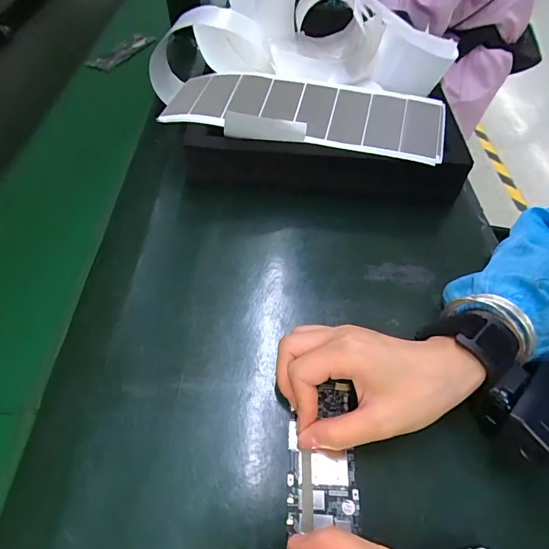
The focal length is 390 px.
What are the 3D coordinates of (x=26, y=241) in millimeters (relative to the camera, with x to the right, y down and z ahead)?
(-508, -68, 792)

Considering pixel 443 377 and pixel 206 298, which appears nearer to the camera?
pixel 443 377

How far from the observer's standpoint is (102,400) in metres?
0.277

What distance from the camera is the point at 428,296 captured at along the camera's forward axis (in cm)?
33.8

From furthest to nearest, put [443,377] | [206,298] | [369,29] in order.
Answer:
1. [369,29]
2. [206,298]
3. [443,377]

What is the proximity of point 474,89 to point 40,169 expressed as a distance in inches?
34.24

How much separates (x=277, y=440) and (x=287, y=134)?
28.1 centimetres

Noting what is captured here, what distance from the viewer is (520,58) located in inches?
31.39

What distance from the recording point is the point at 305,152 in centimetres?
38.4

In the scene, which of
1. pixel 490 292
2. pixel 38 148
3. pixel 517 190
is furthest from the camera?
pixel 517 190

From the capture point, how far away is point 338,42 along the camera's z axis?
59.8 centimetres

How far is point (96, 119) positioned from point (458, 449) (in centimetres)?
70.6

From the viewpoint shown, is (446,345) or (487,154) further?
(487,154)

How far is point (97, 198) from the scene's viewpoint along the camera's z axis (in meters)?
0.741

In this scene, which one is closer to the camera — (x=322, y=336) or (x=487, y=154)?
(x=322, y=336)

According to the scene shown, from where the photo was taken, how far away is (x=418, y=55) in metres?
0.417

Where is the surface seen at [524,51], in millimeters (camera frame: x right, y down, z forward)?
(517, -460, 800)

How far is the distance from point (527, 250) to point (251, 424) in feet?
0.814

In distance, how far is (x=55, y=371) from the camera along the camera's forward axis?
0.288 metres

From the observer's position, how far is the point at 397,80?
0.452 m

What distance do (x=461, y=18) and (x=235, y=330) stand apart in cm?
76.3

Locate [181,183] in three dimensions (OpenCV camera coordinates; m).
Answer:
(-0.099, -0.097, 0.414)

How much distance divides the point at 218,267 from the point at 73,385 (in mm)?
150
